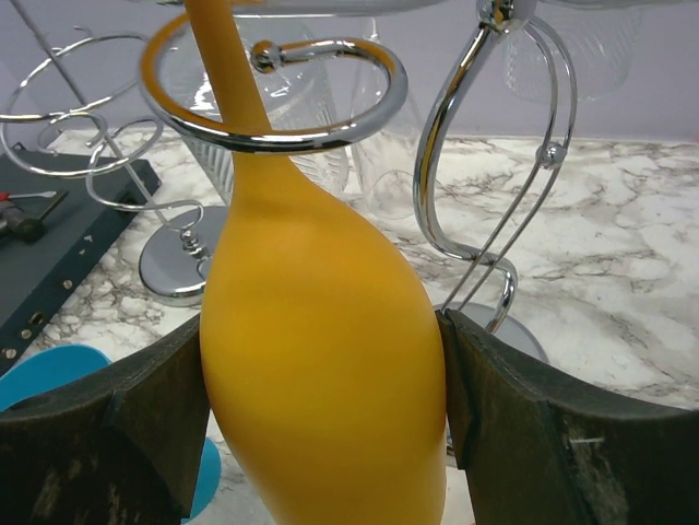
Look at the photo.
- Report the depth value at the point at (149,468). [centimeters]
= 9.3
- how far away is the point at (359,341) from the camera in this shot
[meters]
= 0.098
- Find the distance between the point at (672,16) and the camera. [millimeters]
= 446
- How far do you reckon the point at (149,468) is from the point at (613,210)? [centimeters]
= 52.1
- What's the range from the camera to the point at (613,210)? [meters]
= 0.476
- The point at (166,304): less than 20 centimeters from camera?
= no
